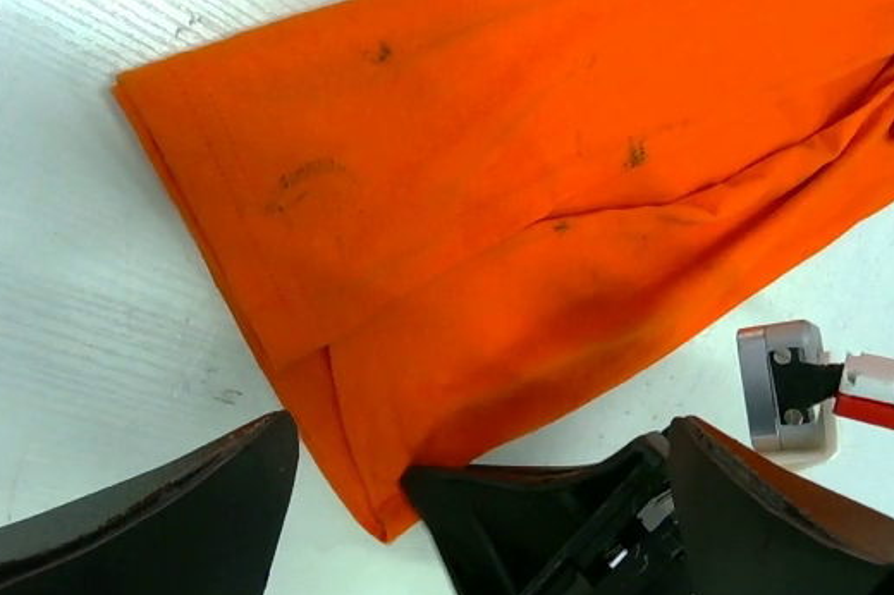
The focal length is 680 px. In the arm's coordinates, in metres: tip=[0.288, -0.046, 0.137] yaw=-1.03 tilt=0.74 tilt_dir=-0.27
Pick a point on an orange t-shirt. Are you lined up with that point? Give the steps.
Orange t-shirt: at (466, 191)
Spot straight below the gripper: (311, 287)
Offset right in the image ≈ 0.064 m
Offset up in the image ≈ 0.028 m
Image right, in the arm's axes = (cos(yaw), sin(yaw)) = (cos(-1.03), sin(-1.03)) = (0.515, -0.857)
Image up, in the arm's axes = (-sin(yaw), cos(yaw)) = (0.857, 0.515)
Move = offset right × image right + offset up × image up = 0.064 × (0.515, -0.857) + 0.028 × (0.857, 0.515) = (0.057, -0.040) m
Goal = tip + move = (0.288, -0.046) + (0.057, -0.040) = (0.345, -0.086) m
Distance to move = √(0.057² + (-0.040)²) = 0.070 m
Lined up (within 0.02 m)? 0.070 ≥ 0.02, so no
